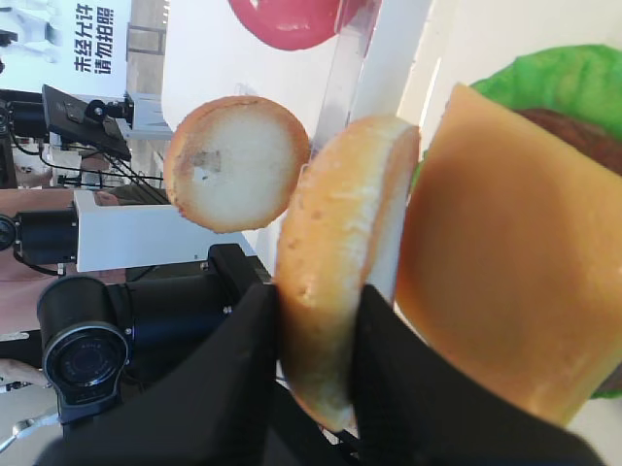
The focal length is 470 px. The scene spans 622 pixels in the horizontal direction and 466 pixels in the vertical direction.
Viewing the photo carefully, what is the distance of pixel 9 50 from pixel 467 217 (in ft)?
9.152

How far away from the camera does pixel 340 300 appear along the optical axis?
10.3 centimetres

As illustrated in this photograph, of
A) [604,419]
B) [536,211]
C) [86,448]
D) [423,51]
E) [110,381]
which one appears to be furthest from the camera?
[110,381]

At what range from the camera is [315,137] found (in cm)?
32.1

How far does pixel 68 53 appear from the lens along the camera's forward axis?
2469mm

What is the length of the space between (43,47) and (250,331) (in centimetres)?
281.0

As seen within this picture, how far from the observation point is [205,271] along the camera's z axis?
0.501 metres

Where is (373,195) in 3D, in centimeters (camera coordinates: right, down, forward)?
(1.4, -0.5, 10.7)

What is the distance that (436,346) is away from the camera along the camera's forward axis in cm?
17.0

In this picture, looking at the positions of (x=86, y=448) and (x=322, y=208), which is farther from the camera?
(x=322, y=208)

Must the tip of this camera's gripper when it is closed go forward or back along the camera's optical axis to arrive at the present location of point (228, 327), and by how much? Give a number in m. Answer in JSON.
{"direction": "back", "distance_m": 0.028}

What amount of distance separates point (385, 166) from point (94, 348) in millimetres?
353

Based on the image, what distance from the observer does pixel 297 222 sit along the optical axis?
109 millimetres

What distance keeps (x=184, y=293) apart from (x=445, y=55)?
32.5cm

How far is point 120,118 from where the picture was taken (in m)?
1.185

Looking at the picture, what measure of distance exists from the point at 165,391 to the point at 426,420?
0.126 ft

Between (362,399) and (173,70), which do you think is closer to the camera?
(362,399)

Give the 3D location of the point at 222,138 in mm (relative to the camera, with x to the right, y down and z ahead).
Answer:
(-55, -48, 286)

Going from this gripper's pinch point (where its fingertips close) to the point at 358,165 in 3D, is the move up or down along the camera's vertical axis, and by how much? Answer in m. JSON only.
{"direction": "up", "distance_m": 0.037}

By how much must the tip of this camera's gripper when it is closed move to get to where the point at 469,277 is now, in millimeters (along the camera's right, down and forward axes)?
(52, -6, 33)

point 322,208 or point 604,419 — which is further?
point 604,419

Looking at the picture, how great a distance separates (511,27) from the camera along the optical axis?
0.657 ft

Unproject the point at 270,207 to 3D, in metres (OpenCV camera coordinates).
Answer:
(-0.030, -0.008, 0.329)

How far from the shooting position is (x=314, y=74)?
33.6 cm

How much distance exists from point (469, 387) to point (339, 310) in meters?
0.036

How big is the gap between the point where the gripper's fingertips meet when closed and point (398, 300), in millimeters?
72

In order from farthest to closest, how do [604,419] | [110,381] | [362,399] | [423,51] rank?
[110,381] → [423,51] → [604,419] → [362,399]
